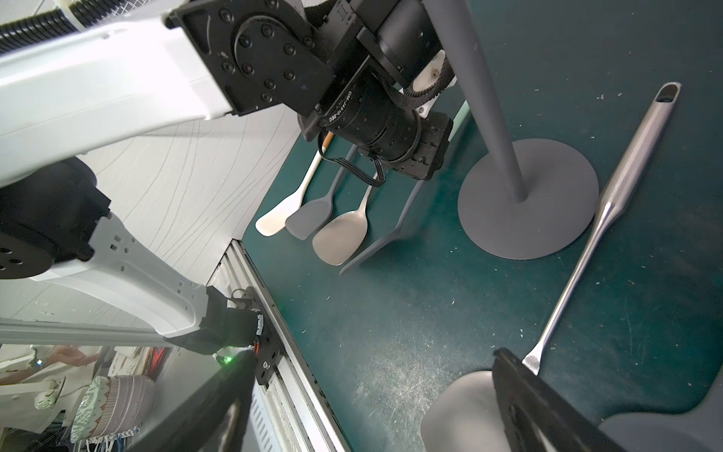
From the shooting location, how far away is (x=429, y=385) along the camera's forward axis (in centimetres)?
28.3

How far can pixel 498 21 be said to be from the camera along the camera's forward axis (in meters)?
0.41

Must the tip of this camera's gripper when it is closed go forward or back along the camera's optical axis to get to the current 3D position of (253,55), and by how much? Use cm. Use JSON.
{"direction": "forward", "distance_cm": 6.4}

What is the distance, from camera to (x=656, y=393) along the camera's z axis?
0.614ft

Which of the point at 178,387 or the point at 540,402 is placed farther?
the point at 178,387

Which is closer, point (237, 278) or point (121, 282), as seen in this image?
point (121, 282)

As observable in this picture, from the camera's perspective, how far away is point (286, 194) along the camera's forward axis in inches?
24.90

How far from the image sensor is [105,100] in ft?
0.55

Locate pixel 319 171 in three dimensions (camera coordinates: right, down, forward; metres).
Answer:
(-0.115, -0.103, 0.579)

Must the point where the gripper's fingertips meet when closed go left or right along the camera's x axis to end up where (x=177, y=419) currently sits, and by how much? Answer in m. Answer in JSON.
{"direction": "left", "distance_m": 0.048}

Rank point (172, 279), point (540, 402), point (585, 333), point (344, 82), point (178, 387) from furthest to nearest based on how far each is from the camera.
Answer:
point (178, 387)
point (172, 279)
point (585, 333)
point (344, 82)
point (540, 402)

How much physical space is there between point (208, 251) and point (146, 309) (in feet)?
1.30

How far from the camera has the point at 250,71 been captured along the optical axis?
0.17m

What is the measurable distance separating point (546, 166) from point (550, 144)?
1.08 inches

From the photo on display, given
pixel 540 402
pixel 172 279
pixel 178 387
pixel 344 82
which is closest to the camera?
pixel 540 402

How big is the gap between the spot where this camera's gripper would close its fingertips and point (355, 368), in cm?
28.8

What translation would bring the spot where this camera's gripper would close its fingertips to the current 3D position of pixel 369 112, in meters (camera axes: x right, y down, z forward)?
(-0.001, -0.134, 0.114)

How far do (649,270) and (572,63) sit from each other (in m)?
0.24

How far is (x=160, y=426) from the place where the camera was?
61 mm

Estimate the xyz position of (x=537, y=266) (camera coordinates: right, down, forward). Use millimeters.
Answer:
(172, 44, 262)

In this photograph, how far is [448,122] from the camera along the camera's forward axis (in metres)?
0.26

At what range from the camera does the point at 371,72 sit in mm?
191

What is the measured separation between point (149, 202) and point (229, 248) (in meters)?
0.21

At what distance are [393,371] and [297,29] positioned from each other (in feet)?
1.09

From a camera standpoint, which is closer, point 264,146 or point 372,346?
point 372,346

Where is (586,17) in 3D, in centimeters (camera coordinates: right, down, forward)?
(27.8, -24.3, 32.6)

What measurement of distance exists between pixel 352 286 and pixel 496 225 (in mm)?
224
